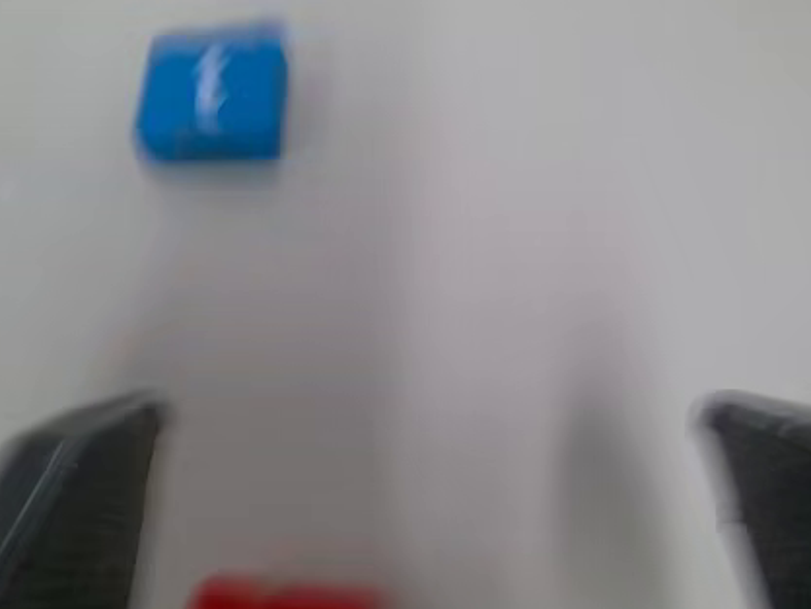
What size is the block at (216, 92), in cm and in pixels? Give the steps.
Real size ≈ 3.1 cm
Edge pixels: (142, 92), (286, 92)
Size in the image = 286 - 142 = 144 px
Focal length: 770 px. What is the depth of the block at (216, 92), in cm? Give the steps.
Depth = focal length × real size / size in the image = 770 × 3.1 / 144 = 16.6 cm
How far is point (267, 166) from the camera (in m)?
0.165
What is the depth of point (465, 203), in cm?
15.7
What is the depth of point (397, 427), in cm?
13.8
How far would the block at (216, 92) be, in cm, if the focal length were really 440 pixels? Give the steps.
Depth = focal length × real size / size in the image = 440 × 3.1 / 144 = 9.5 cm
